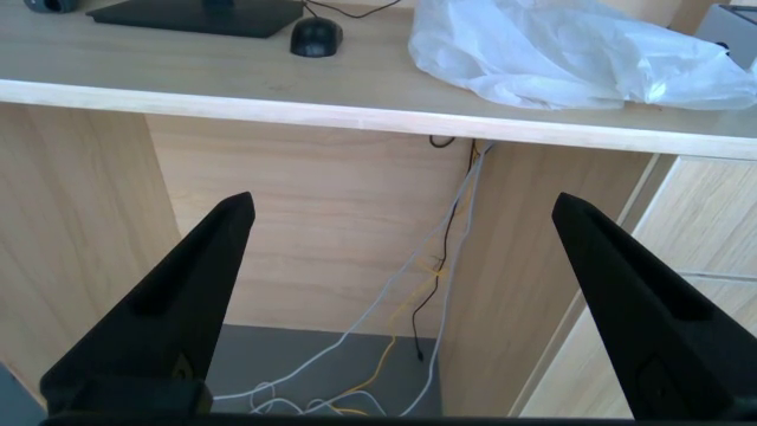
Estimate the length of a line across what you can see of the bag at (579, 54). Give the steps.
Actual size ≈ 24.6 cm
Edges: (410, 53), (726, 55)
Apparent size = √((726 - 410)² + (55 - 53)²) = 316 px
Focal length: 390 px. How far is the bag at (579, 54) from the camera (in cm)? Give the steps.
Depth = focal length · actual size / apparent size = 390 · 24.6 / 316 = 30.4 cm
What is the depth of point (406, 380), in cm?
111.6
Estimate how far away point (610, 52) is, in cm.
26.3
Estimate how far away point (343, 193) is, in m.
0.916
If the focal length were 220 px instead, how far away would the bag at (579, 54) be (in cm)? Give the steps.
Depth = focal length · actual size / apparent size = 220 · 24.6 / 316 = 17.1 cm
